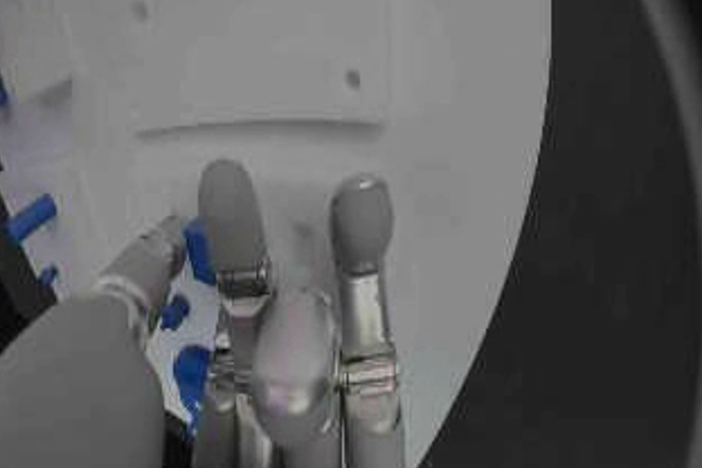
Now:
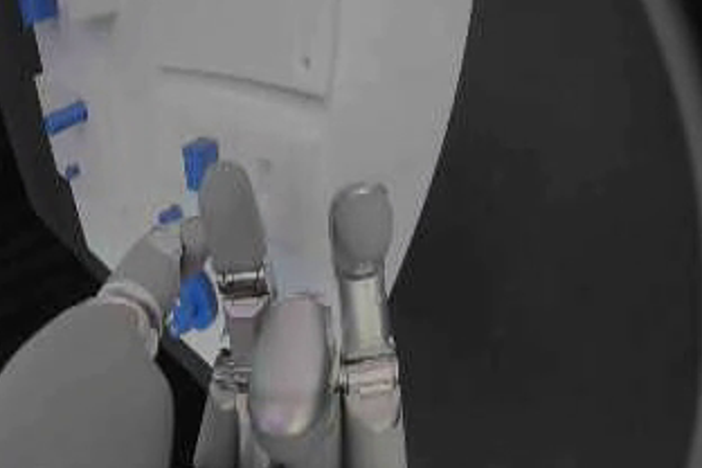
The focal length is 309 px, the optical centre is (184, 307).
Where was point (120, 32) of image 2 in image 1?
[81, 101]
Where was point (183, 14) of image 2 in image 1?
[161, 54]
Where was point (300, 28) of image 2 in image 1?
[338, 34]
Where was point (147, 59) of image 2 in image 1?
[119, 126]
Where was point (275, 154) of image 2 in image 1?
[316, 215]
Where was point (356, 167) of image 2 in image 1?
[426, 209]
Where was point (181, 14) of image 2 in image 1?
[158, 55]
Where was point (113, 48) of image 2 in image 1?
[75, 122]
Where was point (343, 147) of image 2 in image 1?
[406, 187]
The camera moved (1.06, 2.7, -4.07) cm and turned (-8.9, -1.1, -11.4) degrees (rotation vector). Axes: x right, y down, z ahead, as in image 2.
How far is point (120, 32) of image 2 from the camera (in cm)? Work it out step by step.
In image 1: (81, 101)
Lens distortion: too large to triangulate
Depth by eye ≈ 17.3 cm
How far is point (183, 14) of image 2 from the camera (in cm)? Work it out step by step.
In image 1: (161, 54)
Lens distortion: too large to triangulate
Depth by eye ≈ 13.1 cm
